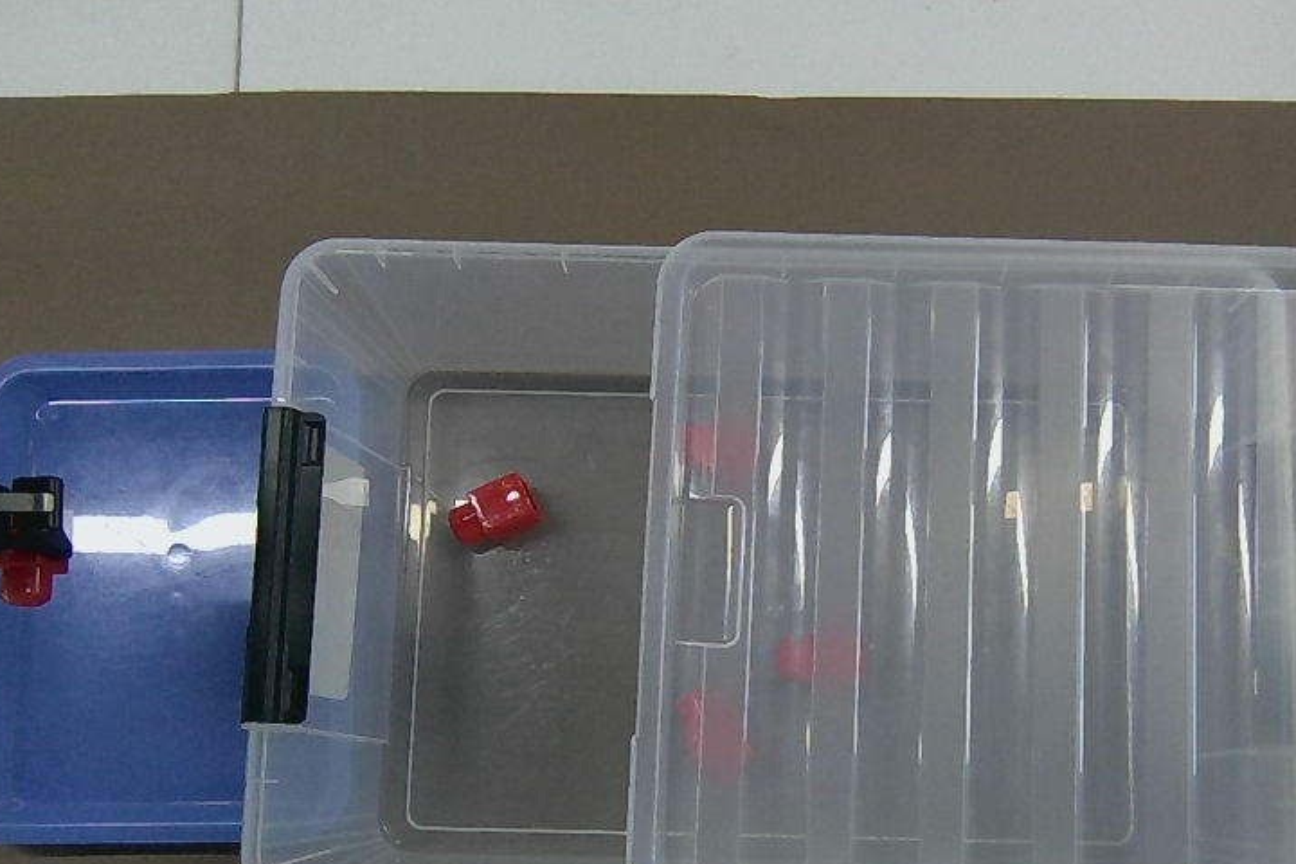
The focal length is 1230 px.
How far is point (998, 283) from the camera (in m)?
0.70
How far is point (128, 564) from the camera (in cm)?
85.1
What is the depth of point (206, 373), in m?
0.85
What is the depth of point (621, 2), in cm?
91.4
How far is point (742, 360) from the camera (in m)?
0.70
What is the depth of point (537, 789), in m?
0.84
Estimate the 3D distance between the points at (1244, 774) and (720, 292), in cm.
39.4
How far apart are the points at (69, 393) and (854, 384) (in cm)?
56.0
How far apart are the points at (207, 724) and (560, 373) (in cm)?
34.2
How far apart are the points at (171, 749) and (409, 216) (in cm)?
41.0
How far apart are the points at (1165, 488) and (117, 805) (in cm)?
70.6
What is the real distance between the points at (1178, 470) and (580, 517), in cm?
39.8
